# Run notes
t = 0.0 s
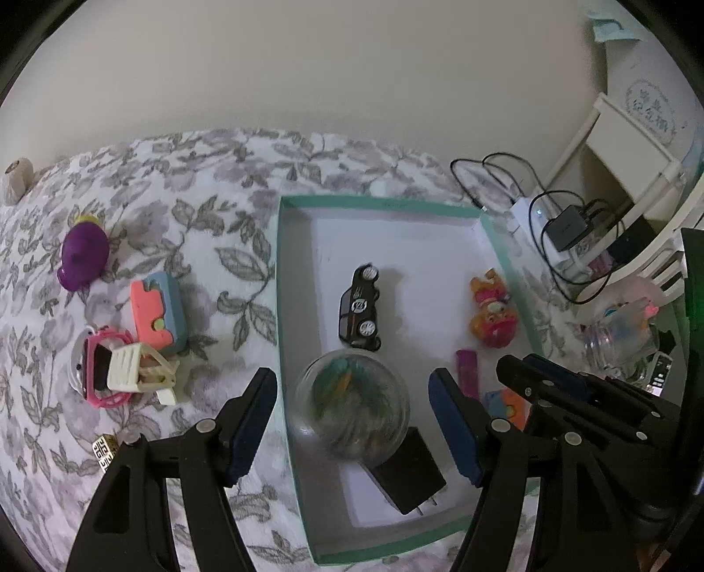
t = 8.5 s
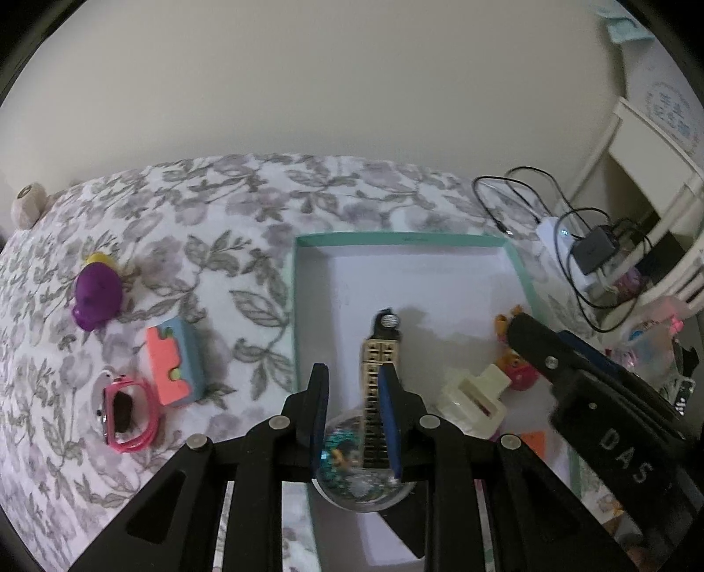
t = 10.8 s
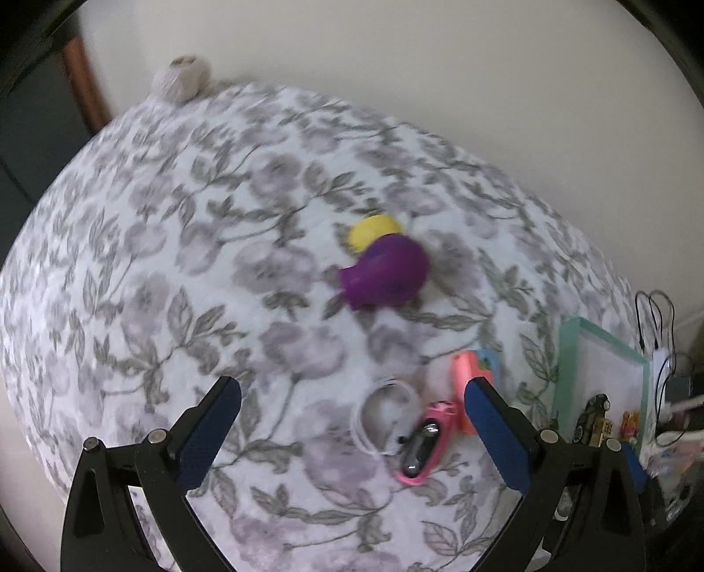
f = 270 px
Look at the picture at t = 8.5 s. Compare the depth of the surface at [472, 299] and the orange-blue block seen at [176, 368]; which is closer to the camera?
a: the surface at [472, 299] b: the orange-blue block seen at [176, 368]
b
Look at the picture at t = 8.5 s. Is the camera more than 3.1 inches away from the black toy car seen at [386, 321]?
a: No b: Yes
b
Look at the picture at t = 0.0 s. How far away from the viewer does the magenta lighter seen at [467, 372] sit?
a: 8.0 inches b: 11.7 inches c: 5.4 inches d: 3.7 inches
a
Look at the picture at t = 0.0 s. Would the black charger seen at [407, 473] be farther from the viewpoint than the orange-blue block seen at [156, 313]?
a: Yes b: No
b
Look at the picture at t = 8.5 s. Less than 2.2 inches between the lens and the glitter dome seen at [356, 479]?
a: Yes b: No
b
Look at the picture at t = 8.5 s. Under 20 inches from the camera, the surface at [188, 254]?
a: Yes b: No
a
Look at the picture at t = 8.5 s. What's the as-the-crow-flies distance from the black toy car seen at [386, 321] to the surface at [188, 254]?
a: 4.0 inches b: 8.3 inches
b
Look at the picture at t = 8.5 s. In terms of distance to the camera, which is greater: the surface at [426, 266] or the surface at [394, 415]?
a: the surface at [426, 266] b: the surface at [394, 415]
a
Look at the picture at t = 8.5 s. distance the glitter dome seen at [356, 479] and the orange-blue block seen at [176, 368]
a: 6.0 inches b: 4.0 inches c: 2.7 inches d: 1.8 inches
a
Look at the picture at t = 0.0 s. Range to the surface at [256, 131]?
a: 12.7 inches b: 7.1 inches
a
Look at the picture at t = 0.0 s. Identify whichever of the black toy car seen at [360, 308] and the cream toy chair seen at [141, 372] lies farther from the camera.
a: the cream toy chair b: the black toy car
b
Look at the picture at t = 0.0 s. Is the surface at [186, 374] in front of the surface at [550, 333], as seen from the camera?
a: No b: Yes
b
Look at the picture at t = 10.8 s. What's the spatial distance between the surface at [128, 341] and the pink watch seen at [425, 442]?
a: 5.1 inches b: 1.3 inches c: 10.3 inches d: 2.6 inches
c
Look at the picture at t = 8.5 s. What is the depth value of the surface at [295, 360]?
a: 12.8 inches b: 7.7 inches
b
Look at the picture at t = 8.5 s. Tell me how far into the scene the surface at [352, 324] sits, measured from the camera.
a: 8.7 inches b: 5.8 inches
a
